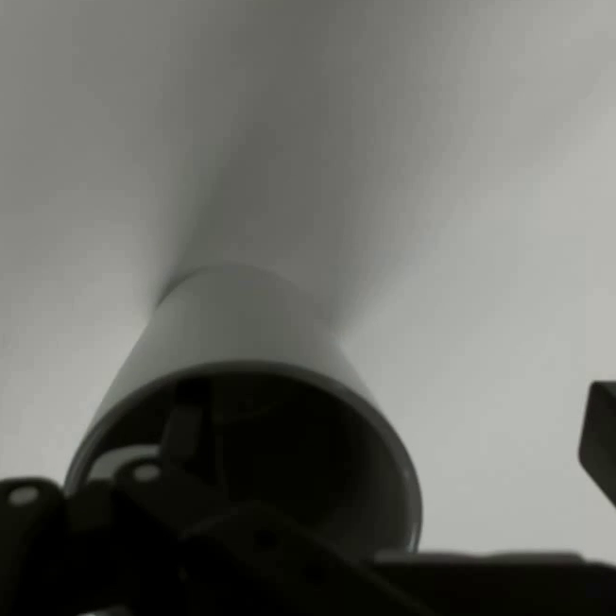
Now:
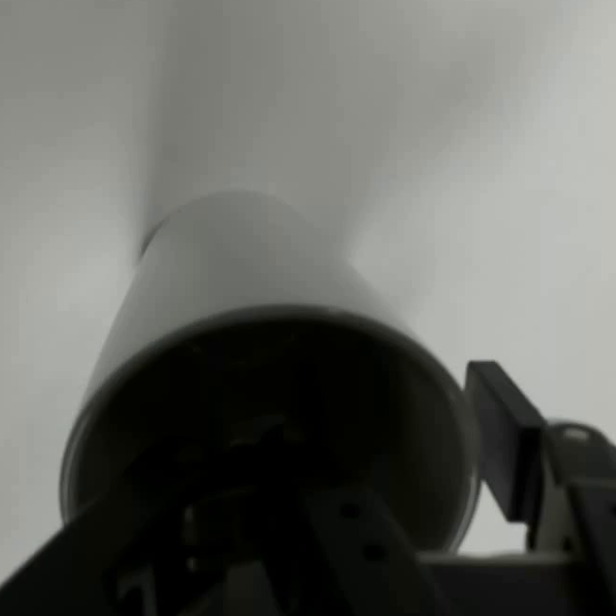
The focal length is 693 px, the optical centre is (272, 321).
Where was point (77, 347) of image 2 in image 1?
hidden
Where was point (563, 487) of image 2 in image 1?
on the gripper
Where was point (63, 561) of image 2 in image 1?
on the gripper
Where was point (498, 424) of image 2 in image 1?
on the gripper
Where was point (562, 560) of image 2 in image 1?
on the gripper
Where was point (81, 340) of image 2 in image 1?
hidden
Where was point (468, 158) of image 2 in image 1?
hidden
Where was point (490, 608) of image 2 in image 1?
on the gripper
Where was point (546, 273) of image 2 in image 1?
out of view
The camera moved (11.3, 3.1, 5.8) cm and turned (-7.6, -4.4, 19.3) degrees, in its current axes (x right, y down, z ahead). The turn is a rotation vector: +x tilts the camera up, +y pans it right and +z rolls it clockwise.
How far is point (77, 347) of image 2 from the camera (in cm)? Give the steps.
In image 1: hidden, so can't triangulate
Depth ≈ 25.7 cm
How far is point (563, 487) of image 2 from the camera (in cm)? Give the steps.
In image 1: it moves with the camera, so can't triangulate
Depth ≈ 10.5 cm
